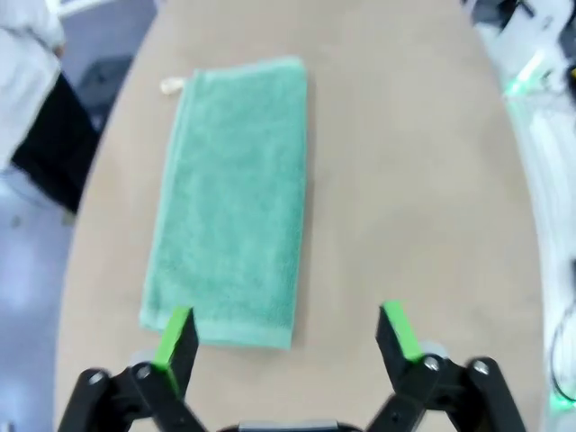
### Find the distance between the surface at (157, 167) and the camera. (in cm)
39.2 cm

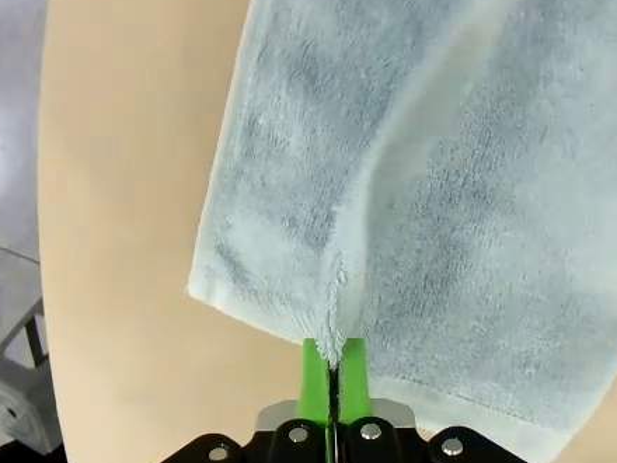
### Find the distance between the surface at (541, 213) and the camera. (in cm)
17.0 cm

